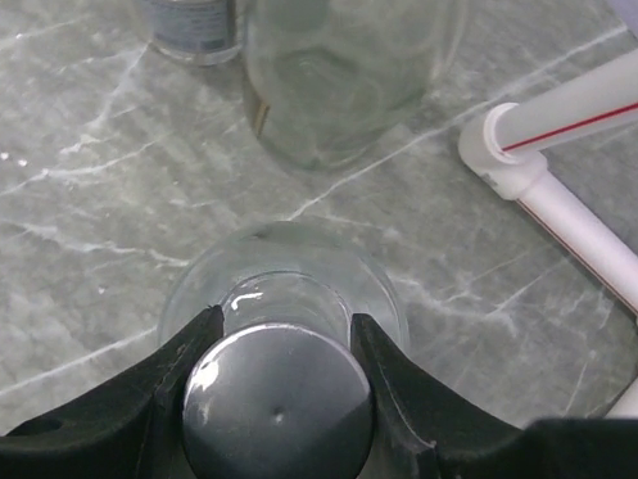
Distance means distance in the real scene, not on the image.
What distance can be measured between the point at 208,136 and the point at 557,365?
0.861ft

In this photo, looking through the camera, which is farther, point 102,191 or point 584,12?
point 584,12

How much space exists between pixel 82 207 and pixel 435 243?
213 millimetres

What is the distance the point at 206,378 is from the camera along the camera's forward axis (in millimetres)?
97

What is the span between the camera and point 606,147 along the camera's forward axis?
0.367 metres

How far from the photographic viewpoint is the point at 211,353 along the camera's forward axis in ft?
0.321

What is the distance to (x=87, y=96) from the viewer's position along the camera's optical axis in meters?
0.322

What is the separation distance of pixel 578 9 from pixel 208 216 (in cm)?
27.3

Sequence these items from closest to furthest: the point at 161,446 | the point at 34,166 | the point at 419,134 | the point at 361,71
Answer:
the point at 161,446 → the point at 361,71 → the point at 34,166 → the point at 419,134

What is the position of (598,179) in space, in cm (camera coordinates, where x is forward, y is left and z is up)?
(36.6, -18.2, 3.9)

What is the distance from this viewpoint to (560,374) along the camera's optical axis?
35.8 cm

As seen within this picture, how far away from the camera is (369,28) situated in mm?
163

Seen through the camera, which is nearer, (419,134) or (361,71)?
(361,71)

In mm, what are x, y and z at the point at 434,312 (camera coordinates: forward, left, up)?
(348, -72, -46)

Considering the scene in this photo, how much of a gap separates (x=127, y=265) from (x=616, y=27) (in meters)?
0.346

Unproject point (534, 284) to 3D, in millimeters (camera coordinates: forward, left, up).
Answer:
(357, -138, -29)

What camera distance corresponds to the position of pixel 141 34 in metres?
0.328

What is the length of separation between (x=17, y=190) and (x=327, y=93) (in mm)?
212

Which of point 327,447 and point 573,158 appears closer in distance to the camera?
point 327,447

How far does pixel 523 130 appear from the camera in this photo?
27.0 cm

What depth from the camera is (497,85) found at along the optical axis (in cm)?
35.7

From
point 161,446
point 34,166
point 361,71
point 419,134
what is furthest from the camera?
point 419,134

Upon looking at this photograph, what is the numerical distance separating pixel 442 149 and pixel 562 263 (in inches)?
4.25
